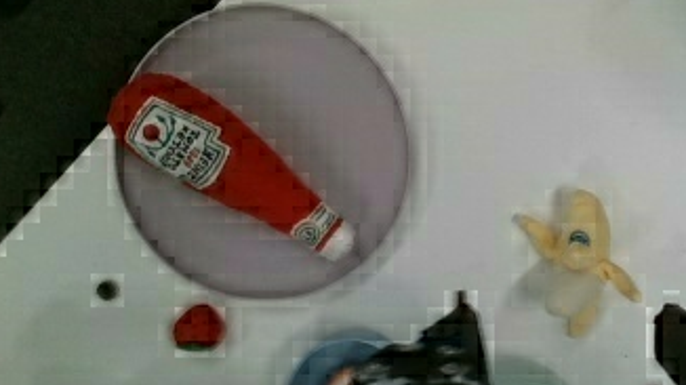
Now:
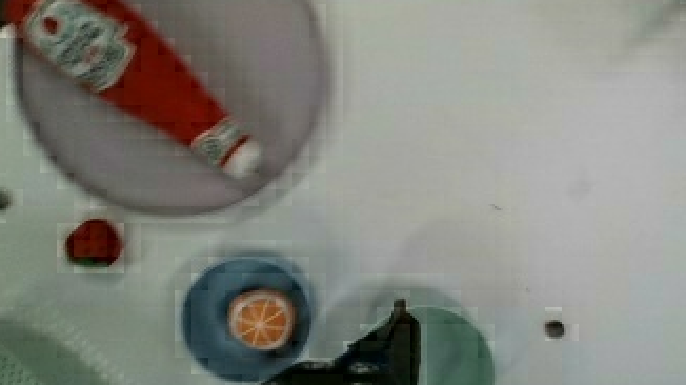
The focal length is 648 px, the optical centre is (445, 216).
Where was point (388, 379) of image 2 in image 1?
on the gripper
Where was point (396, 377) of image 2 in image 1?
on the gripper
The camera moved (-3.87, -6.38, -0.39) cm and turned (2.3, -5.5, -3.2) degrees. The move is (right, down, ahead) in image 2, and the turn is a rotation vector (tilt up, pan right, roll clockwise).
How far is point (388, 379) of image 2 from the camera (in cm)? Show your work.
In image 1: it moves with the camera, so can't triangulate
Depth ≈ 11.8 cm
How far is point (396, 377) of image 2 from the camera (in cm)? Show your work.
In image 1: it moves with the camera, so can't triangulate
Depth ≈ 12.0 cm
